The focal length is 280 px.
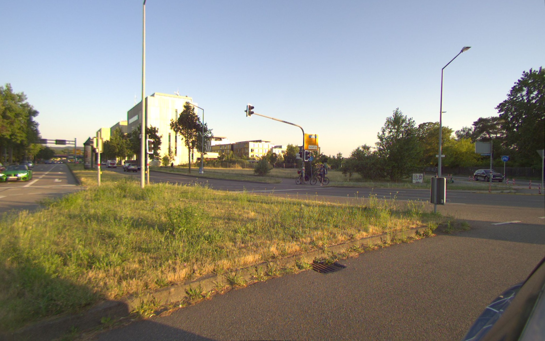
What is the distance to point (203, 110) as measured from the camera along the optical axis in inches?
1640

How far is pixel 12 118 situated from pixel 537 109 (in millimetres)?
86346

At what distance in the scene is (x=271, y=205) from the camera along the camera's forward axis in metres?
8.90

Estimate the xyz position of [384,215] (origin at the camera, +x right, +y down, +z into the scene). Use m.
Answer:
(3.03, 1.22, 7.39)

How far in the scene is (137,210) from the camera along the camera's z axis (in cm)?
757

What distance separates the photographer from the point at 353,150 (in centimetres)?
3175

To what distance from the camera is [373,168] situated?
32009 millimetres

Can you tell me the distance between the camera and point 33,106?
1928 inches

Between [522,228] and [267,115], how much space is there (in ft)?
60.3

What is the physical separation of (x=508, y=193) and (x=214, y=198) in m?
19.6

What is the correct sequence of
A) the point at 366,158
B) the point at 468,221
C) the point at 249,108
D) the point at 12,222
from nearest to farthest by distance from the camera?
the point at 12,222 < the point at 468,221 < the point at 249,108 < the point at 366,158

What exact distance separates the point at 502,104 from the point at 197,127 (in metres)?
59.7

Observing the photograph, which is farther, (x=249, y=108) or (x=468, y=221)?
(x=249, y=108)

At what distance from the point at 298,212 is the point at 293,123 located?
1841cm

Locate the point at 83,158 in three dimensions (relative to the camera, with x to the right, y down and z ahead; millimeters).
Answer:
(-29998, -1347, 45452)

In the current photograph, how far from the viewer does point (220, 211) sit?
25.7 feet

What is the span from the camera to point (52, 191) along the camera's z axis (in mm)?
15836

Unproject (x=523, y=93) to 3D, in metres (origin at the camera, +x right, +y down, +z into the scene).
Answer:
(46.93, -13.09, 51.84)

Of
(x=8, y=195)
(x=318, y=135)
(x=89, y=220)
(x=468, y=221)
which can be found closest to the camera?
(x=89, y=220)

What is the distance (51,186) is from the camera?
19030 mm

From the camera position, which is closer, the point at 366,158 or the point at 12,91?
the point at 366,158

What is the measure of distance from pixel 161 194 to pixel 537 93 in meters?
64.9
